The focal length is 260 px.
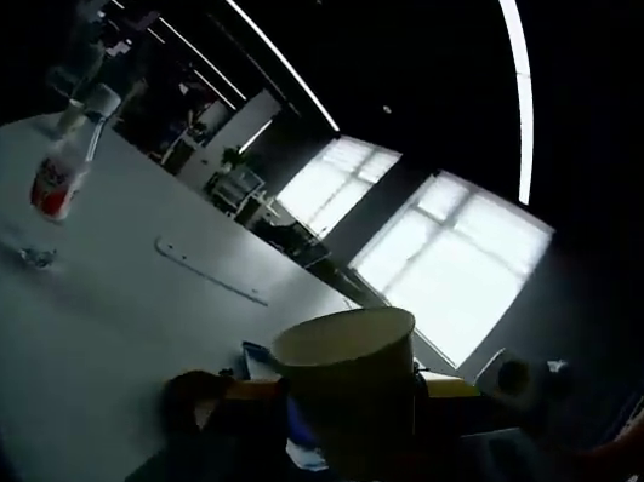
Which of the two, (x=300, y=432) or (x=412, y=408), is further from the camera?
(x=300, y=432)

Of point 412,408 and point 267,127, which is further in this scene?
point 267,127

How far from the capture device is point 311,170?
4.550 metres

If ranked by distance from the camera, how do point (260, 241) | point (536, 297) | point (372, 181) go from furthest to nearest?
point (372, 181), point (536, 297), point (260, 241)

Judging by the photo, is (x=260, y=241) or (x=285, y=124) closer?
(x=260, y=241)

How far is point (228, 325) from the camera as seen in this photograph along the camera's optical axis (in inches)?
14.59

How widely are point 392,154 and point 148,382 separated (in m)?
3.989

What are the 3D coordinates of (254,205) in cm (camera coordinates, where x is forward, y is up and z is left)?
(338.3, 49.5, 92.2)

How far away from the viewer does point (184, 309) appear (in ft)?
1.027

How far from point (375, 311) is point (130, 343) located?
0.236 metres

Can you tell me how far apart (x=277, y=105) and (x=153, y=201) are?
5626 millimetres

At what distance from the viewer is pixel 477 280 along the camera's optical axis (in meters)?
2.109

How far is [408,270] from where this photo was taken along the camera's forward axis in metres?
2.593

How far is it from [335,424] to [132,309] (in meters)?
0.262

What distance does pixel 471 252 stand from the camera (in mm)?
2293

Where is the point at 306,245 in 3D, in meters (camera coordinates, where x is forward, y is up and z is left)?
(2.696, -0.044, 0.165)

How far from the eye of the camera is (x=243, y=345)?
0.333m

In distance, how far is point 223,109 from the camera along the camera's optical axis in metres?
4.781

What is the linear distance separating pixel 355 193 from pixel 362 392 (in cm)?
368.8

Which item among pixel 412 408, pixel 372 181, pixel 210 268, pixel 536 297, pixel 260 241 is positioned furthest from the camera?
pixel 372 181

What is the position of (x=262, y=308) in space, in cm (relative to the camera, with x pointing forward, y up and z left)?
(53.4, -14.4, 13.1)

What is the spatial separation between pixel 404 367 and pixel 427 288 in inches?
99.49

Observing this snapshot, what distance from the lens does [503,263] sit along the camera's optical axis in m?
2.025
